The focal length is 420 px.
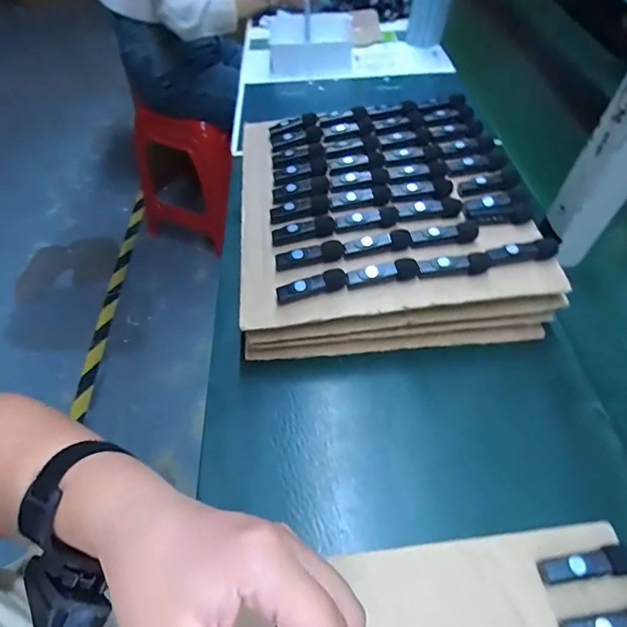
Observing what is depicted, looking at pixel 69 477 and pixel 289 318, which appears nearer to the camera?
pixel 69 477

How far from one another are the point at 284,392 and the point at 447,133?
1.200 feet

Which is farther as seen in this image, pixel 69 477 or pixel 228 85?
pixel 228 85

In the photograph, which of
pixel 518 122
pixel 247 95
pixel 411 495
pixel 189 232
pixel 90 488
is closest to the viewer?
pixel 90 488

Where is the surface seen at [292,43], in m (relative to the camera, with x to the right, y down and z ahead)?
(-0.039, -0.498, 0.770)

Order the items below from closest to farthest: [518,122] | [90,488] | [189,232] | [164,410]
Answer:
[90,488] < [164,410] < [189,232] < [518,122]

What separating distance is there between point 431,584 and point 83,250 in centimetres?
148.5

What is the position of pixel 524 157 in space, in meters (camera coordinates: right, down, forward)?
(0.917, -0.679, 1.818)

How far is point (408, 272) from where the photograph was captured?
1.254 feet

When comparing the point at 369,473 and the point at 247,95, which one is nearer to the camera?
the point at 369,473

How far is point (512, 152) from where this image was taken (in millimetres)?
1836

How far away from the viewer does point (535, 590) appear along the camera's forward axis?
0.292 metres

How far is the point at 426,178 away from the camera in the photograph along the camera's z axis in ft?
1.514

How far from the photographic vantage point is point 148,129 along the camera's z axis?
1.258 m

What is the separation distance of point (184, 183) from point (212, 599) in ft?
5.579

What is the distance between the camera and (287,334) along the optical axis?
387mm

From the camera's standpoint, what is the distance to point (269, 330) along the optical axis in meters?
0.380

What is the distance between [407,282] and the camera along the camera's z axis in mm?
382

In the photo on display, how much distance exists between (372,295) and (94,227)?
5.334 ft

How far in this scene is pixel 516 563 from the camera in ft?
0.986

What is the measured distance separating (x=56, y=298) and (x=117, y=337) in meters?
0.354

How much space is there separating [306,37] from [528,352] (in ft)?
2.298

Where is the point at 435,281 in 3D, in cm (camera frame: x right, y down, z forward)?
(11.2, -2.9, 38.3)
